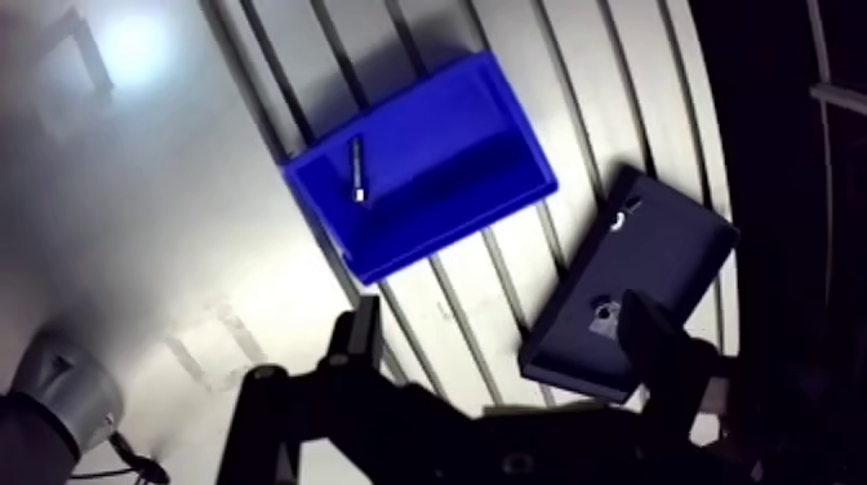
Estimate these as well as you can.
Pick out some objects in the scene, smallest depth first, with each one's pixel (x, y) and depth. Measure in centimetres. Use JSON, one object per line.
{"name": "blue plastic tray", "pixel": [454, 154], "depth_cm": 37.8}
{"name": "small metal part", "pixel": [359, 191], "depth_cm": 38.2}
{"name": "black plastic tray", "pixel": [650, 237], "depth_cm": 39.8}

